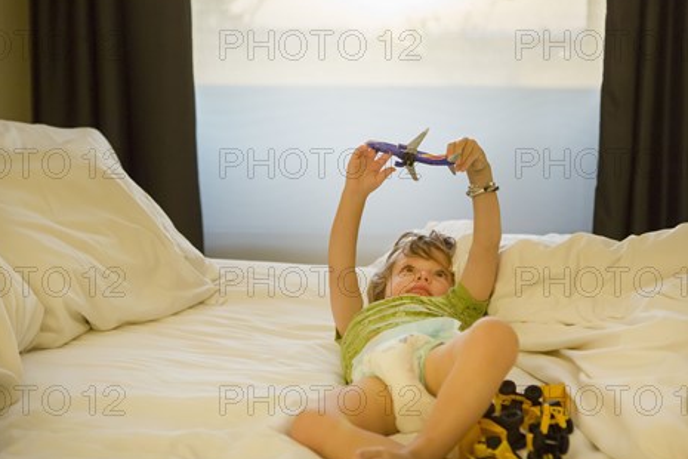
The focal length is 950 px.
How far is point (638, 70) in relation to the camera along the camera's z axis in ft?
10.5

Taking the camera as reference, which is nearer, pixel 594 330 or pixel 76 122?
pixel 594 330

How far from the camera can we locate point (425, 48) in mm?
3392

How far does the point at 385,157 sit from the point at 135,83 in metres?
1.61

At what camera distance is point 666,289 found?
186cm

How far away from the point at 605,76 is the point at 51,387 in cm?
224

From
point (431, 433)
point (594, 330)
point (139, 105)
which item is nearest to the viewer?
point (431, 433)

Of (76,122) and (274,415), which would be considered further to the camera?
(76,122)

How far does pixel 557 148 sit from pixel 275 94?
1043 mm

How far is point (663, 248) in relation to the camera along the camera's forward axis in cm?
198

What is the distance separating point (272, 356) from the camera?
1934 millimetres

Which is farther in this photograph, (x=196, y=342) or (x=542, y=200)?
(x=542, y=200)

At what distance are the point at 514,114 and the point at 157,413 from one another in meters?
2.15

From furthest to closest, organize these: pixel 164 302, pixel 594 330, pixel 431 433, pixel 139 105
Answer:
pixel 139 105, pixel 164 302, pixel 594 330, pixel 431 433

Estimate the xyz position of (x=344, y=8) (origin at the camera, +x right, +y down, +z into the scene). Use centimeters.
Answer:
(0, -80, 339)

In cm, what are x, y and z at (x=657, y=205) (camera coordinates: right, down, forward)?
(110, -9, 330)

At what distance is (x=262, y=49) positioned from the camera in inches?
136

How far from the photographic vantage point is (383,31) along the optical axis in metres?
3.39

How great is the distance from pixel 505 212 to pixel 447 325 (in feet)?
5.77

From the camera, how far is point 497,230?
2.02 meters

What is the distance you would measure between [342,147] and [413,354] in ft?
6.23

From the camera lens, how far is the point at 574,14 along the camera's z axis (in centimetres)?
334

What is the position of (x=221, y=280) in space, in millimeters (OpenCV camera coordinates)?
(-323, 134, 2498)
